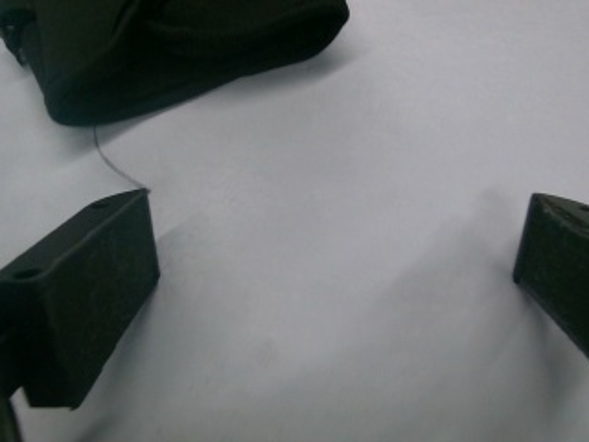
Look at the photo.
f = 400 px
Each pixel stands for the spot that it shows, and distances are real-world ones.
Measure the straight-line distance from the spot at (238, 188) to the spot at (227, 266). Around 22 mm, point to point.
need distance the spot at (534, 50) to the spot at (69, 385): I'd say 159 mm.
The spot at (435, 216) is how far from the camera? The camera is 106 mm from the spot at (435, 216).
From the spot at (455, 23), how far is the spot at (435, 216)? I get 77 mm.
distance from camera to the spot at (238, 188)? Maybe 110 mm.
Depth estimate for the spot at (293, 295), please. Maybe 98 mm.
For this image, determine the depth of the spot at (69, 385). The camera is 64 mm from the spot at (69, 385).
